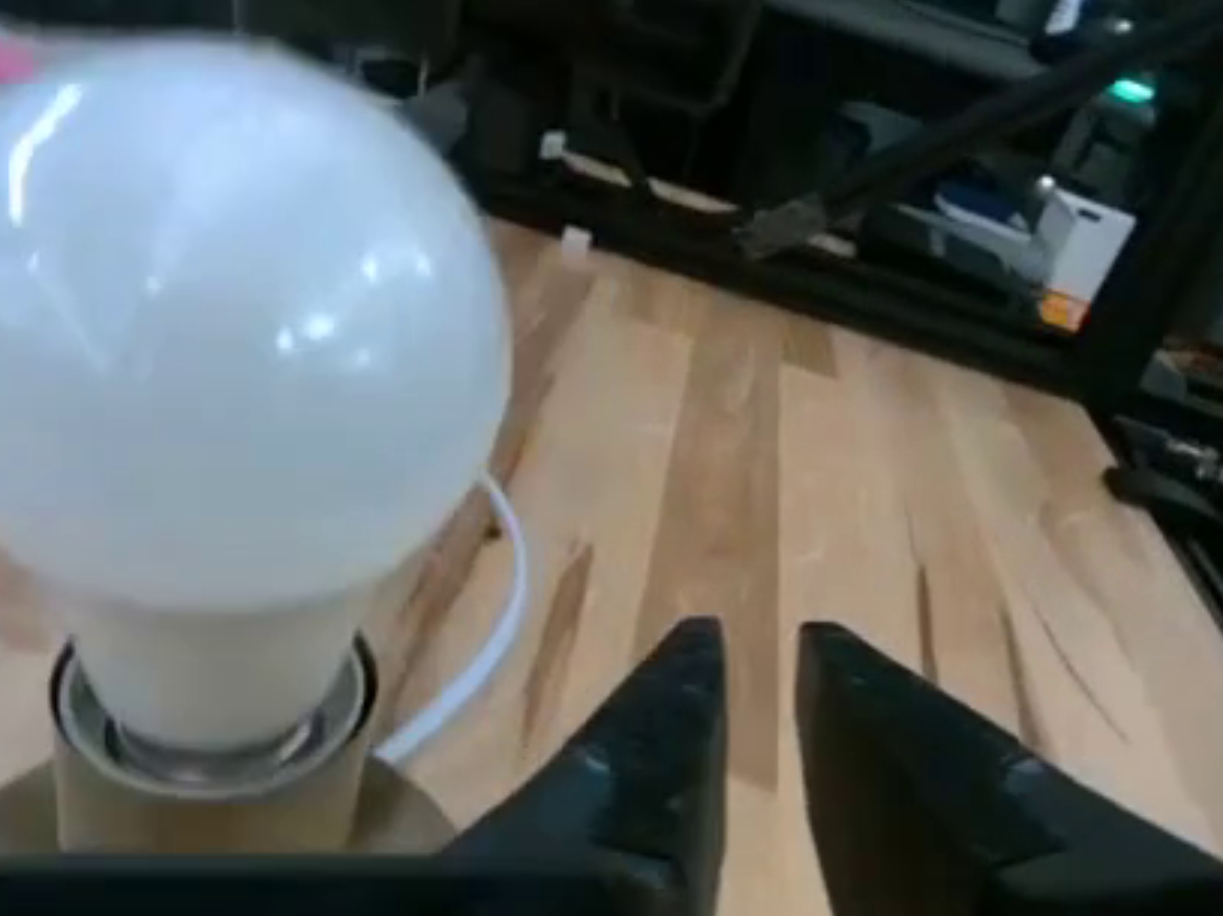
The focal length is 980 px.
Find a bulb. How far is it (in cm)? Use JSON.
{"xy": [202, 331], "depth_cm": 7.5}
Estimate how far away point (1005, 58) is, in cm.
80.8
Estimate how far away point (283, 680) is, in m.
0.107
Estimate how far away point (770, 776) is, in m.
0.247
